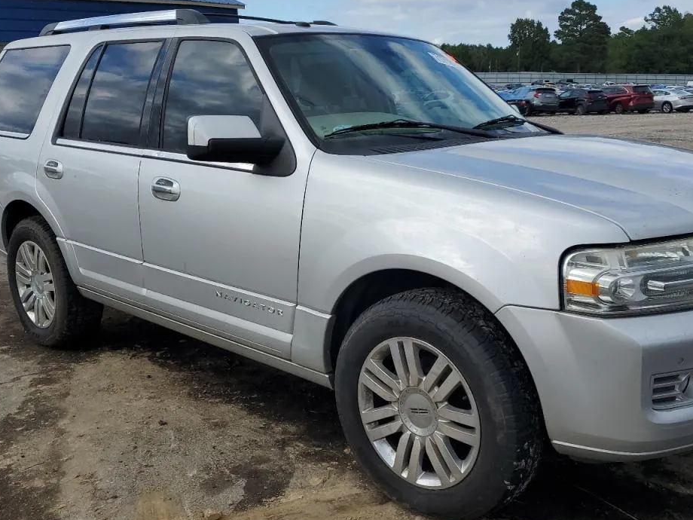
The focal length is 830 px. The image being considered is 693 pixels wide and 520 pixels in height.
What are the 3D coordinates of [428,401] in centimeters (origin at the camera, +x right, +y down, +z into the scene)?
(29, 51, 297)

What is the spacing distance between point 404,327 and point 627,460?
0.87 meters

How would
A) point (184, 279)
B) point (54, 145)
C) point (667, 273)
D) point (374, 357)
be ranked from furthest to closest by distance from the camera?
point (54, 145) → point (184, 279) → point (374, 357) → point (667, 273)

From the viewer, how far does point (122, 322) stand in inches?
233

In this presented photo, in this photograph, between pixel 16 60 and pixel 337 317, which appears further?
pixel 16 60

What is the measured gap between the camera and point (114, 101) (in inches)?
176

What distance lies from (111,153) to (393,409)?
2.18 metres

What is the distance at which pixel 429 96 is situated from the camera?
395cm

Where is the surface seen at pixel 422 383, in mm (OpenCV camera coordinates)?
(272, 444, 2957)

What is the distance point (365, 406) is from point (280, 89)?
142 cm

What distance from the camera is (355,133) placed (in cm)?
353

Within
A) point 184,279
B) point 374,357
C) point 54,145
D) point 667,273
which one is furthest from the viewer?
point 54,145

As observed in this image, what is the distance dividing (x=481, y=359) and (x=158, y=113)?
2243 millimetres

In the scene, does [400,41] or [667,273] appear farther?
[400,41]

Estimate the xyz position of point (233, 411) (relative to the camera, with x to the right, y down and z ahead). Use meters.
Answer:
(-0.57, 0.76, 4.21)

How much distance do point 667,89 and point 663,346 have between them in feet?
155

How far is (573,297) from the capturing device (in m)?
2.57

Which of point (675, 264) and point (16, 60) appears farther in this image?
point (16, 60)

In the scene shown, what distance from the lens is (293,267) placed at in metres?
3.40

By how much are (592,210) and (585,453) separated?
79 centimetres

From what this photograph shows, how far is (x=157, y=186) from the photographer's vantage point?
4013 millimetres

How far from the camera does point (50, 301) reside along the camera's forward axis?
5139 mm

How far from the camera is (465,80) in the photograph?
14.4 ft
